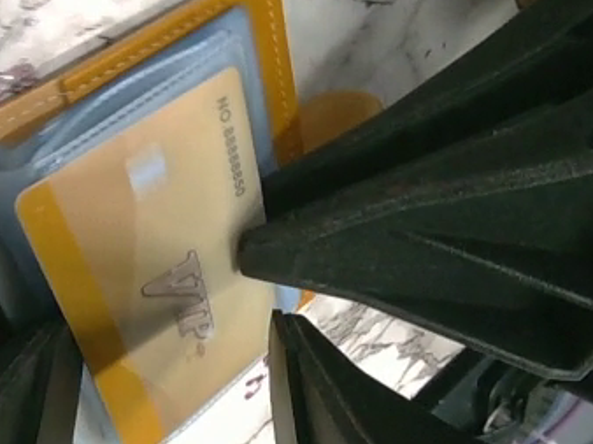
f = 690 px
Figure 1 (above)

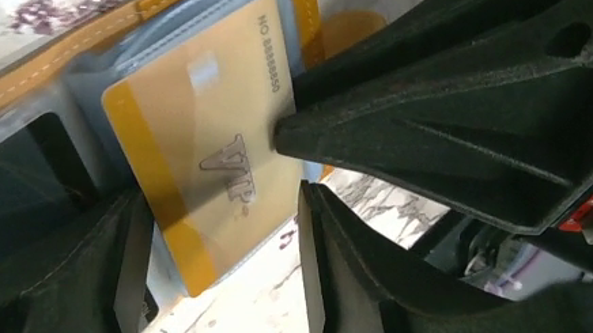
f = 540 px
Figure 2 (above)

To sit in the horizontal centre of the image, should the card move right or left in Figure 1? Right.
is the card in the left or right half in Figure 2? Left.
